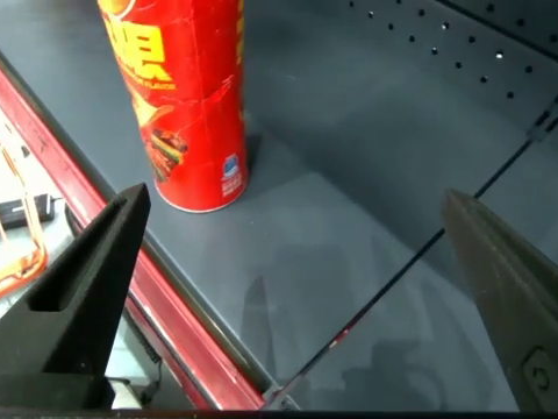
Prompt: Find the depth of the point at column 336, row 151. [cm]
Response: 30.9cm

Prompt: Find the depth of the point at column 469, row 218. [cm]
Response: 10.8cm

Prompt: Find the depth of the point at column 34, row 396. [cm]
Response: 6.0cm

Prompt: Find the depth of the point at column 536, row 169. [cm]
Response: 31.5cm

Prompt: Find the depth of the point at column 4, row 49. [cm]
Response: 36.4cm

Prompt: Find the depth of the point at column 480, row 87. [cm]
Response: 33.4cm

